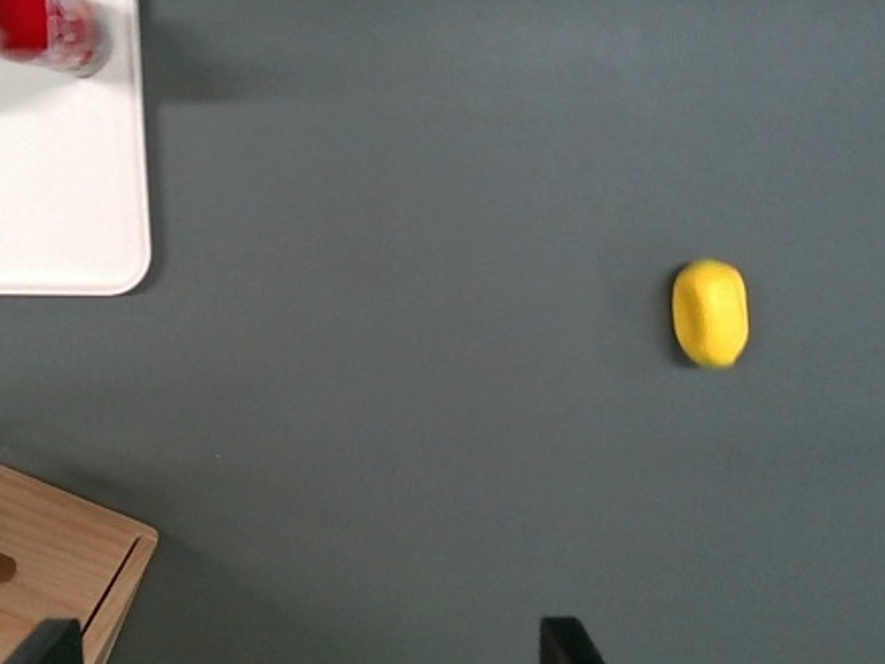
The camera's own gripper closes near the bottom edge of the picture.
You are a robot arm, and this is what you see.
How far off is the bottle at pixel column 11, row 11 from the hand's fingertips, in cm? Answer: Approximately 39.6 centimeters.
